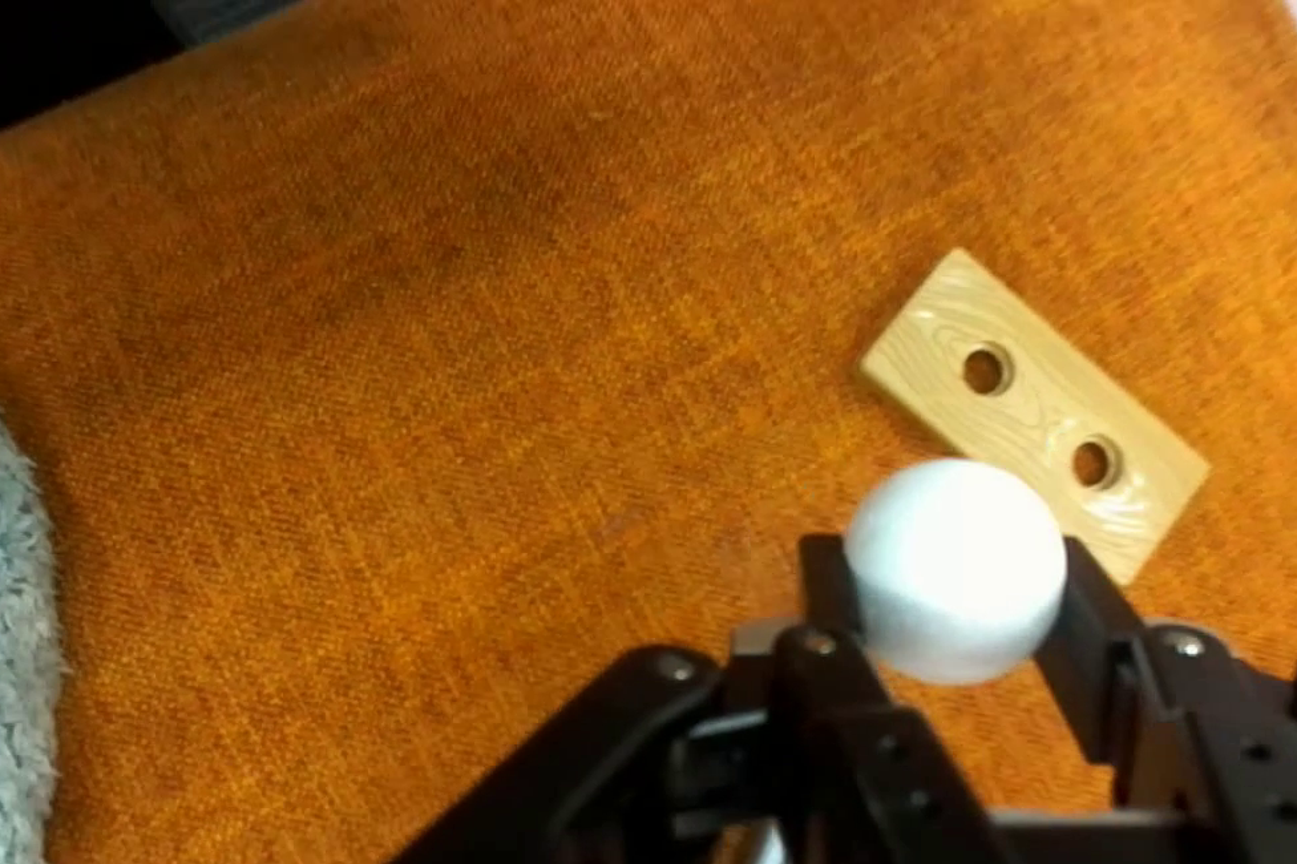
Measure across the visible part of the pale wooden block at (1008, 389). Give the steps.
True span: about 8.8 cm
Opposite edges: (904, 304), (1172, 525)
Span in the image = sqrt((1172 - 904)^2 + (525 - 304)^2) = 347 px
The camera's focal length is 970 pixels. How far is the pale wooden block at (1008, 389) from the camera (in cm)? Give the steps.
Depth = focal length * true span / span in the image = 970 * 8.8 / 347 = 24.6 cm
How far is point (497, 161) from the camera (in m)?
0.246
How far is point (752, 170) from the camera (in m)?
0.255
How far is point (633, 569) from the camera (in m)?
0.240
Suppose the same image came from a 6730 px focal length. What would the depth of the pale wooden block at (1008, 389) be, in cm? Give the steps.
Depth = focal length * true span / span in the image = 6730 * 8.8 / 347 = 170.7 cm
